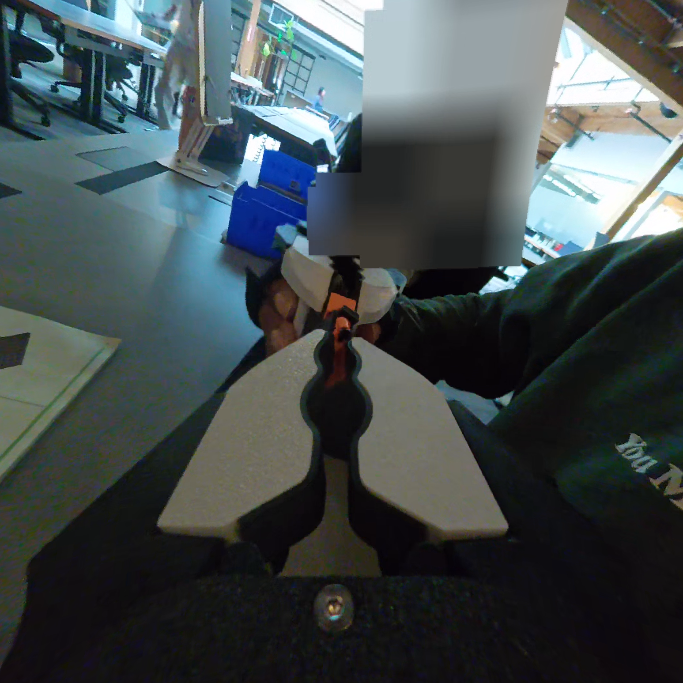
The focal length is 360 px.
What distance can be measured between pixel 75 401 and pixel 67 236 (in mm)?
293

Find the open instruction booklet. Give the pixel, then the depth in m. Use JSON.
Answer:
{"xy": [8, 398], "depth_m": 0.251}

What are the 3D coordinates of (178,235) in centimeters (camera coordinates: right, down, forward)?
(-27.1, -17.1, 59.9)

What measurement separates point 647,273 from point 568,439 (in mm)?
158

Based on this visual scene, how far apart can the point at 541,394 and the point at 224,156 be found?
1.460 meters

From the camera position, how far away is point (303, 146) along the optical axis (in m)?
2.186

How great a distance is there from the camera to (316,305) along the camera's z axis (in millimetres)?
164

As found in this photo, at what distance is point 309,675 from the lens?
0.132 ft

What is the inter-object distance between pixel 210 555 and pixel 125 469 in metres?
0.239

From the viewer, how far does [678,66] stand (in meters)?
4.237

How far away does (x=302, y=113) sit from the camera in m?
3.734

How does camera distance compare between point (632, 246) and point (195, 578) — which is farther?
point (632, 246)

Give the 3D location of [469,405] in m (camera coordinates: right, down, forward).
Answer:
(0.224, 0.116, 0.617)

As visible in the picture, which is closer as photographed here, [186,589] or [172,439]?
[186,589]

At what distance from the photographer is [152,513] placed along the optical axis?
63 millimetres

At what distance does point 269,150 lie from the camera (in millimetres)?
1351

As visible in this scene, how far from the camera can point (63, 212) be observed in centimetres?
50.1

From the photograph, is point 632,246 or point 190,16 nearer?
point 632,246
